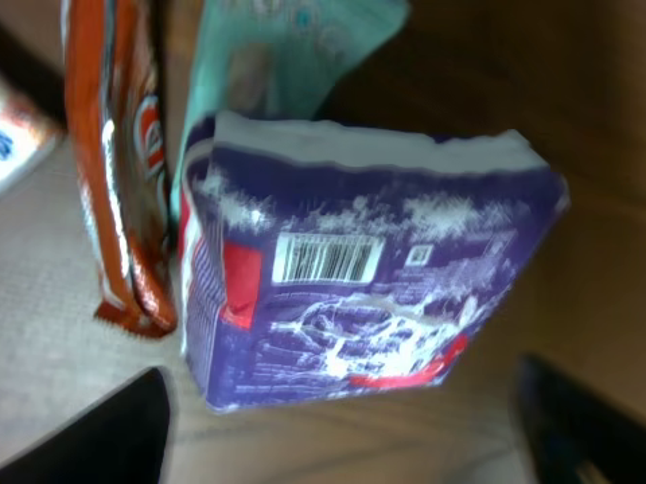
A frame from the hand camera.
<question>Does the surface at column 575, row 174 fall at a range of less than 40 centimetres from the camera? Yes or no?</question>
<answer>yes</answer>
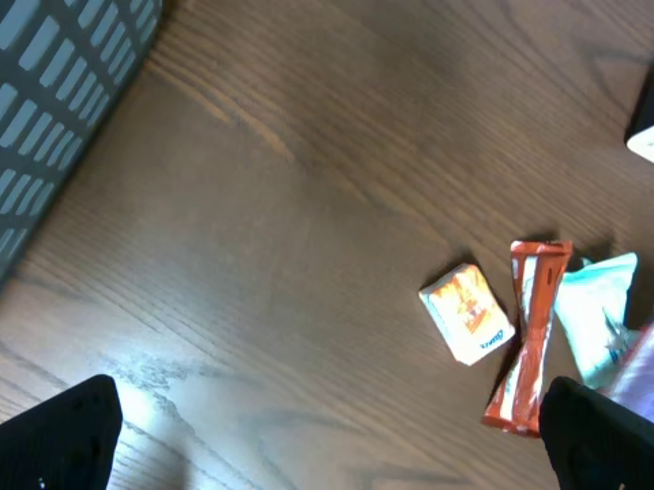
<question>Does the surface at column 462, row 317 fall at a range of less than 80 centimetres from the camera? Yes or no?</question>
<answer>yes</answer>
